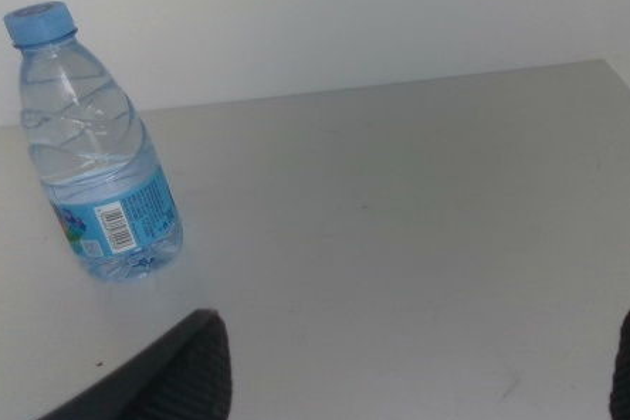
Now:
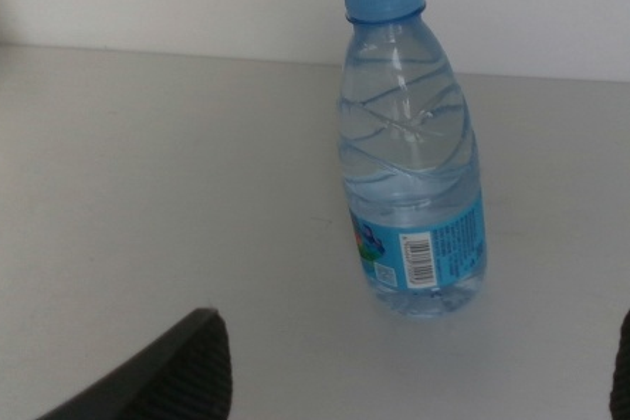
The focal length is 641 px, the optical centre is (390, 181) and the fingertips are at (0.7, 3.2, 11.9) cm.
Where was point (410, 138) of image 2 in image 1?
[88, 130]
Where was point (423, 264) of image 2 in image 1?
[120, 230]
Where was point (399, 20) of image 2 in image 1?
[57, 41]
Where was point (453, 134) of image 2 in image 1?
[121, 123]
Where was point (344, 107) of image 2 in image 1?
[25, 116]
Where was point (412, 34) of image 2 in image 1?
[72, 51]
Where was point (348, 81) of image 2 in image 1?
[25, 96]
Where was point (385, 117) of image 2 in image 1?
[61, 118]
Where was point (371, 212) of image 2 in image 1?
[66, 195]
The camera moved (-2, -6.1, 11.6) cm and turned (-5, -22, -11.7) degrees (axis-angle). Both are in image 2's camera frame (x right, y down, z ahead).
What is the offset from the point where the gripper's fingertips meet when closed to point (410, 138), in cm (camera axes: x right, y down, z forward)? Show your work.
In image 1: (88, 130)
Lens distortion: small
Corrected for the turn = (88, 130) rotated by (5, 22, 11.7) degrees = (371, 48)
Disparity in y = 48 - 138 = -90 px
Pixels from centre = 48 - 181 = -133 px
Depth = (focal length * move down - pixels from centre * move ahead) / disparity = (641 * (-6.1) - (-133) * 11.6) / (-90) = (-3910.1 - (-1542.8)) / (-90) = -2367.3 / (-90) = 26.3 cm
Right of the camera = (x - centre x) * depth / focal length = (410 - 390) * 26.3 / 641 = 0.8 cm
Down from the camera = (y - centre y) * depth / focal length = (138 - 181) * 26.3 / 641 = -1.8 cm
From the fingertips = (right, down, depth) - fingertips = (0.8, -1.8, 26.3) - (0.7, 3.2, 11.9) = (0.1, -5.0, 14.4) cm
Between the fingers? no
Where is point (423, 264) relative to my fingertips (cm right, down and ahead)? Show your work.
In image 1: (120, 230)
Lens distortion: small
Corrected for the turn = (120, 230) rotated by (5, 22, 11.7) degrees = (381, 145)
Disparity in y = 145 - 264 = -119 px
Pixels from centre = 145 - 181 = -36 px
Depth = (focal length * move down - pixels from centre * move ahead) / disparity = (641 * (-6.1) - (-36) * 11.6) / (-119) = (-3910.1 - (-417.6)) / (-119) = -3492.5 / (-119) = 29.3 cm
Right of the camera = (x - centre x) * depth / focal length = (423 - 390) * 29.3 / 641 = 1.5 cm
Down from the camera = (y - centre y) * depth / focal length = (264 - 181) * 29.3 / 641 = 3.8 cm
From the fingertips = (right, down, depth) - fingertips = (1.5, 3.8, 29.3) - (0.7, 3.2, 11.9) = (0.8, 0.6, 17.4) cm
Between the fingers? no
